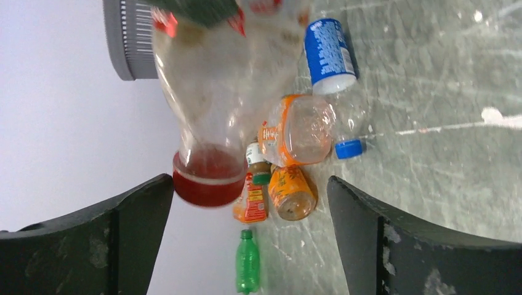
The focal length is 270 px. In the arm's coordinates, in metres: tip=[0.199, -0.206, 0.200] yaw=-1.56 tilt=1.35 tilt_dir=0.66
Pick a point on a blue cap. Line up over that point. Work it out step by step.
Blue cap: pixel (348, 149)
Spot straight below the gripper: (468, 173)
Offset right in the picture ~ -0.113 m
Offset up in the picture ~ 0.019 m
Picture right, in the arm's axes = (cos(yaw), sin(yaw)) = (cos(-1.56), sin(-1.56)) = (0.011, -1.000)
Picture up, in the arm's axes = (-sin(yaw), cos(yaw)) = (1.000, 0.011)
Move = offset right * picture right + offset up * picture up = -0.113 * (0.011, -1.000) + 0.019 * (1.000, 0.011) = (0.018, 0.113) m
Goal = tip + move = (0.199, -0.206) + (0.018, 0.113) = (0.217, -0.093) m
Length of the move = sqrt(0.018**2 + 0.113**2) = 0.114 m
Lined up before the move (within 0.02 m)? 0.114 >= 0.02, so no
